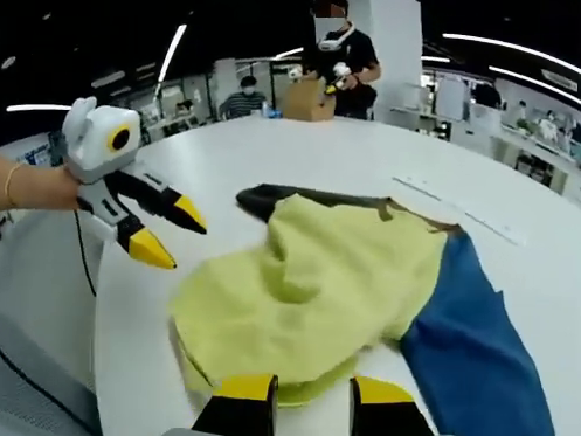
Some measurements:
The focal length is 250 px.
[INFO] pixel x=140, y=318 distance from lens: 22 centimetres.
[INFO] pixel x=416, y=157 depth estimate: 61 centimetres.
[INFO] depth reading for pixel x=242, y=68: 526 centimetres.
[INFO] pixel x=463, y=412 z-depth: 10 centimetres.
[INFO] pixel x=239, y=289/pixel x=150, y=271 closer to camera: Pixel x=239, y=289.
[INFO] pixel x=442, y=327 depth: 17 centimetres.
